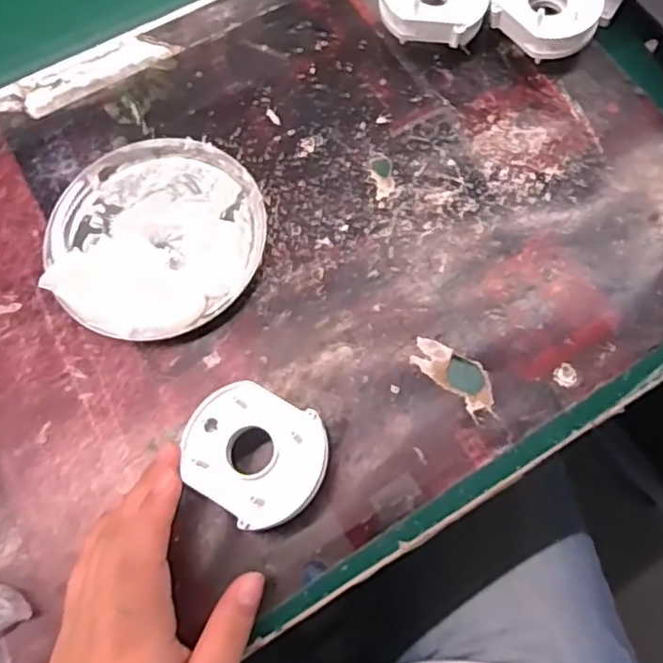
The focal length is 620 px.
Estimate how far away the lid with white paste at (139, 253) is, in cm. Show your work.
Endpoints: (43, 239), (267, 239)
Real size ~ 13.5 cm
Size in pixels = 267 - 43 = 224 px
Distance from the camera = focal length * real size / size in pixels = 620 * 13.5 / 224 = 37.4 cm
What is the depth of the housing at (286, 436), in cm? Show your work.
Endpoints: (252, 381), (252, 531)
Real size ~ 7.7 cm
Size in pixels = 531 - 381 = 150 px
Distance from the camera = focal length * real size / size in pixels = 620 * 7.7 / 150 = 31.8 cm
